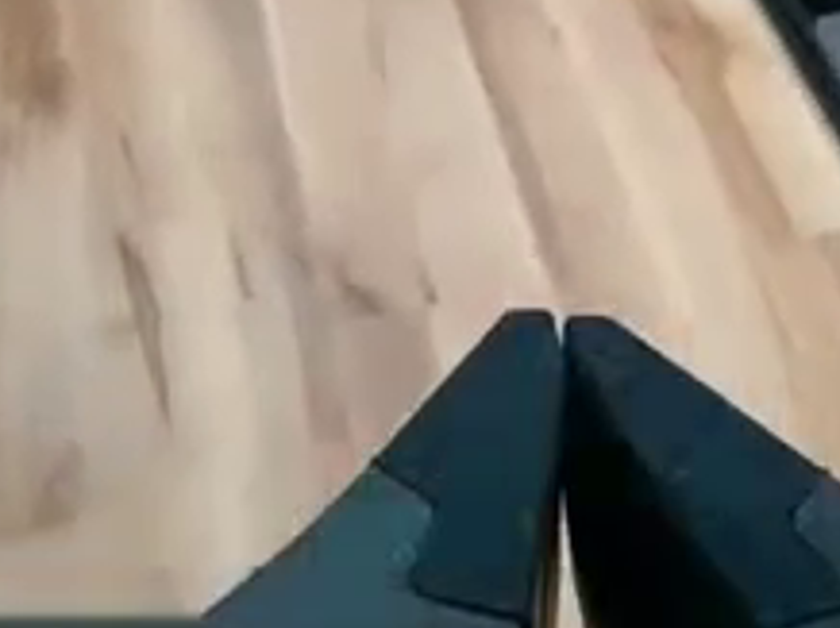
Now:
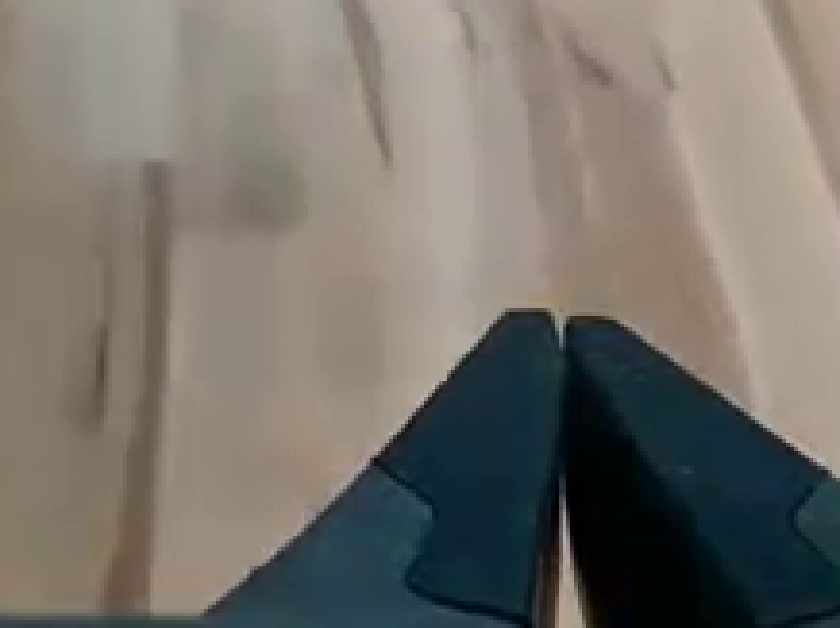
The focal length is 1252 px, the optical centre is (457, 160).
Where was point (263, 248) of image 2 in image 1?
[59, 546]
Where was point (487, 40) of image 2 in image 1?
[260, 279]
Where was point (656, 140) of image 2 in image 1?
[423, 363]
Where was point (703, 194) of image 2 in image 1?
hidden
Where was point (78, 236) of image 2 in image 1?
out of view
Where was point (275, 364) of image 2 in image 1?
out of view
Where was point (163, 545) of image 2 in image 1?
out of view
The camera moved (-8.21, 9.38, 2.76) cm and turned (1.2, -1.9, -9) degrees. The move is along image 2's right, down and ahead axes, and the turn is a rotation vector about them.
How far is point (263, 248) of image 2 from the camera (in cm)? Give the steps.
Same point in image 1: (59, 546)
Lens distortion: small
With the camera's turn undone = (59, 546) rotated by (-1.2, 1.9, 9) degrees = (45, 507)
Disparity in y = 507 - 248 = 259 px
Pixels from centre = 507 - 160 = 347 px
Depth = (focal length × move down - pixels from centre × move ahead) / disparity = (1252 × 9.38 - 347 × 2.76) / 259 = (11743.76 - 957.72) / 259 = 10786.04 / 259 = 41.6 cm
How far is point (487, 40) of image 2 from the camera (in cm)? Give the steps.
Same point in image 1: (260, 279)
Lens distortion: small
With the camera's turn undone = (260, 279) rotated by (-1.2, 1.9, 9) degrees = (284, 276)
Disparity in y = 276 - 40 = 236 px
Pixels from centre = 276 - 160 = 116 px
Depth = (focal length × move down - pixels from centre × move ahead) / disparity = (1252 × 9.38 - 116 × 2.76) / 236 = (11743.76 - 320.16) / 236 = 11423.6 / 236 = 48.4 cm
